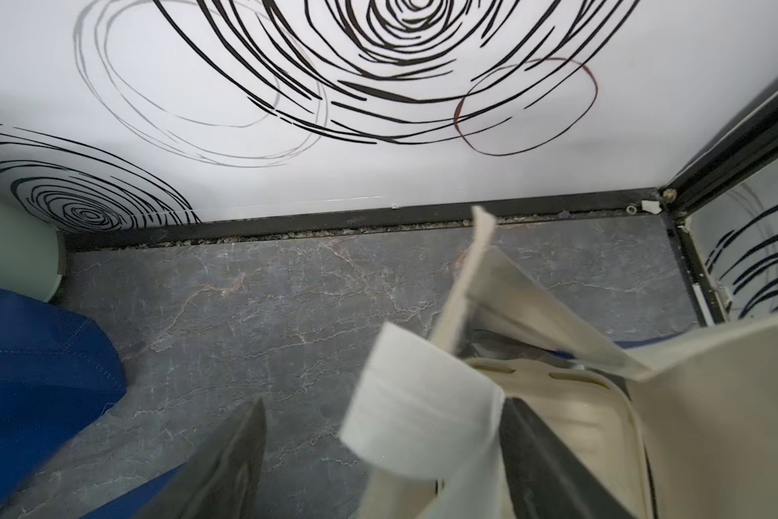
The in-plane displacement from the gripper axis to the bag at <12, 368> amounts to 323 mm to the left and 153 mm down.
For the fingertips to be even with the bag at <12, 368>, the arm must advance 146 mm.
